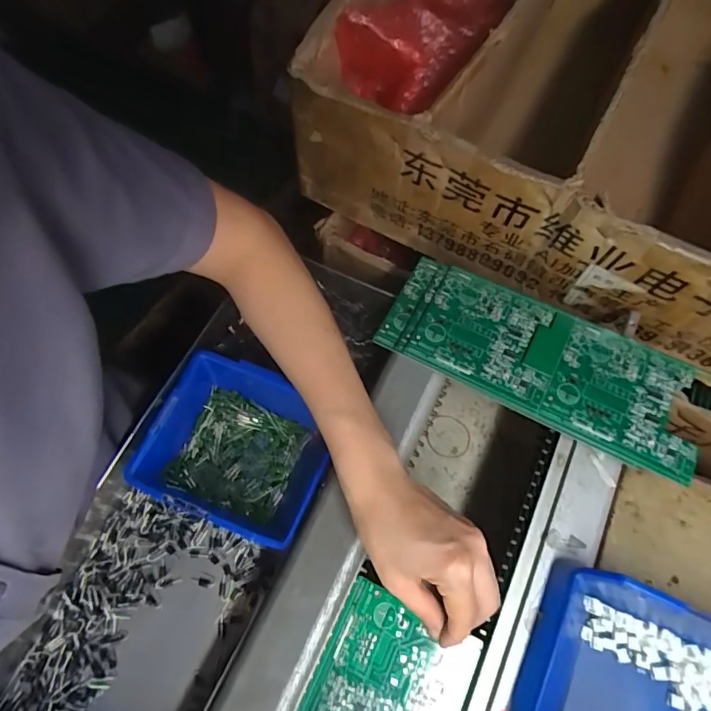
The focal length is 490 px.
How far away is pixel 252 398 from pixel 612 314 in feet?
1.079

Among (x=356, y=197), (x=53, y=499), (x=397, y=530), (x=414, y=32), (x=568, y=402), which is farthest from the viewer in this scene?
(x=356, y=197)

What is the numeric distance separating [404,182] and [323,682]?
39.0 cm

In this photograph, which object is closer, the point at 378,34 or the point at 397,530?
the point at 397,530

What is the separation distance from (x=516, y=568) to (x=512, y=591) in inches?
0.64

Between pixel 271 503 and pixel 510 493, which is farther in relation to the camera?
pixel 510 493

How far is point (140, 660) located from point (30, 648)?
22.2cm

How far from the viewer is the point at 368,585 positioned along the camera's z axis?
34.4cm

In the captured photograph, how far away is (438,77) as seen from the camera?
48.0 centimetres

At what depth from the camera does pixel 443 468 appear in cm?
47.9

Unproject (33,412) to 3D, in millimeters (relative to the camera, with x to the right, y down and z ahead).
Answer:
(-161, 29, 236)

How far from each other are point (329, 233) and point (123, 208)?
271mm

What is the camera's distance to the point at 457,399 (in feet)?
1.656

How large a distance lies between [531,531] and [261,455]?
0.726ft

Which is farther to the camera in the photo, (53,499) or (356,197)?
(356,197)

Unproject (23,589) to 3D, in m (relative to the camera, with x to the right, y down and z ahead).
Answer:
(-0.174, 0.123, 0.246)

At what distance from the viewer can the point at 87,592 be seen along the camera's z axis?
37.0cm

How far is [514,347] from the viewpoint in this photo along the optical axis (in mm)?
391

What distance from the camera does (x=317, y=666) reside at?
12.66 inches

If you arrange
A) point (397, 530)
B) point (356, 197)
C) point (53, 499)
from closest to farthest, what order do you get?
point (53, 499) → point (397, 530) → point (356, 197)

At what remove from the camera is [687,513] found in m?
0.374

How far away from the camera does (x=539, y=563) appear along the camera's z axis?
0.344 metres

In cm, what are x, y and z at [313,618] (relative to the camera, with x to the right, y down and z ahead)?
(-2.8, 17.8, 32.4)
